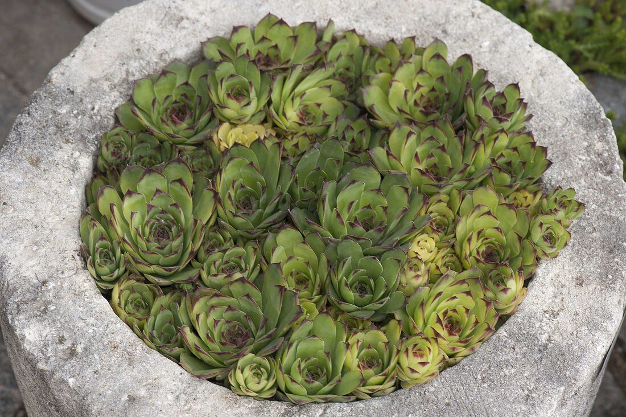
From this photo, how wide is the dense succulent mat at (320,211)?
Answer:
About 35.0cm.
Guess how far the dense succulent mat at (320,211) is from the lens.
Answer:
About 72.0cm.
